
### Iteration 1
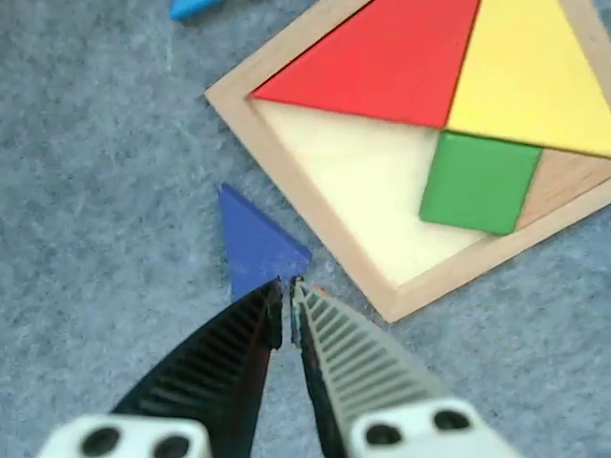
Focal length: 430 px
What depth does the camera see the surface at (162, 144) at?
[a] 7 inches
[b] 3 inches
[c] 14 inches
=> a

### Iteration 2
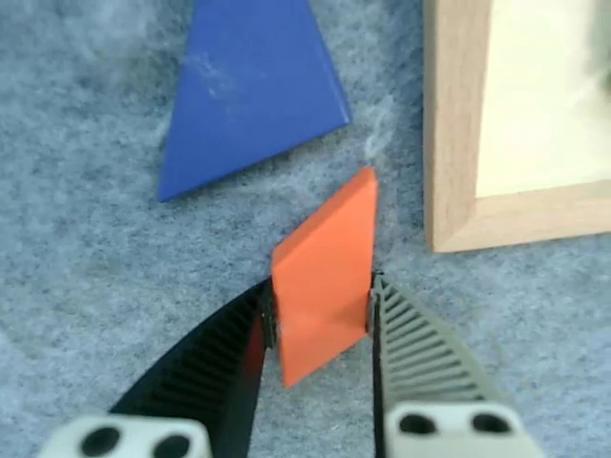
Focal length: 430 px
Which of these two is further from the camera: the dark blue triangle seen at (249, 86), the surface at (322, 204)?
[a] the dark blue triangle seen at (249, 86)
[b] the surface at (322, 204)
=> b

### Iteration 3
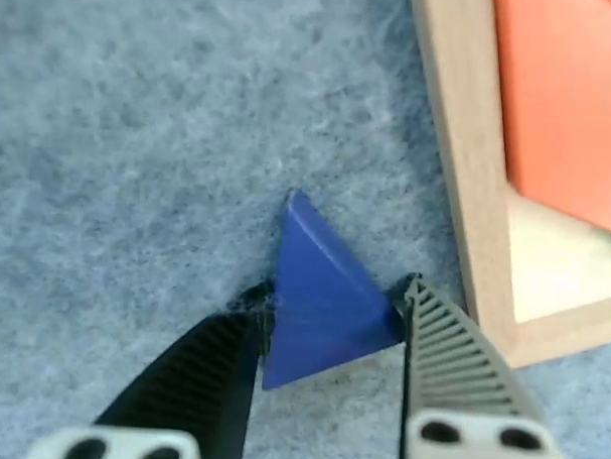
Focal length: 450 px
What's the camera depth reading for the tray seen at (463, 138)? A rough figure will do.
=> 3 inches.
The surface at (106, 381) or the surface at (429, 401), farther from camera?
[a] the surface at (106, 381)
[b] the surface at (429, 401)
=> a
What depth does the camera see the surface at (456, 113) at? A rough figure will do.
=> 3 inches.
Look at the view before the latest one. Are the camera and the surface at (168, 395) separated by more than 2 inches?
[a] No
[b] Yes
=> b
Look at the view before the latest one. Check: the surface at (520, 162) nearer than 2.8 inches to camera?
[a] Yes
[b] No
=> b
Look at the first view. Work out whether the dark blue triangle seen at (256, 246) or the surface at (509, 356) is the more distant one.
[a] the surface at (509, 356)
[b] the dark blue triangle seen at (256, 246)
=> a
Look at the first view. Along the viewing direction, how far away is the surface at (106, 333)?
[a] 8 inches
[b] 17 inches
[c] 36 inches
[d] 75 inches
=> a
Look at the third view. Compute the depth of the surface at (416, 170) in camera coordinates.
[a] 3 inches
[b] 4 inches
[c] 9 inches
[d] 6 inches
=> b
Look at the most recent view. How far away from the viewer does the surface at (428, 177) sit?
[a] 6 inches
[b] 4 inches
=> b
